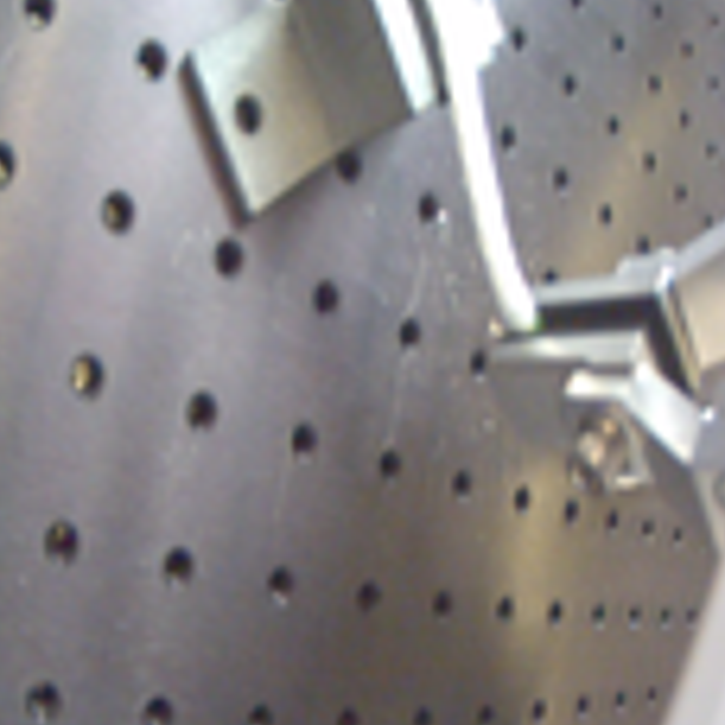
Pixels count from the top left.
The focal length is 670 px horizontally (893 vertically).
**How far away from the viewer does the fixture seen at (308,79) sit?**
5.9 in

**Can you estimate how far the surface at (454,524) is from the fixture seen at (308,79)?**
3.8 in

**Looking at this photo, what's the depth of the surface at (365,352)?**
6.5 in

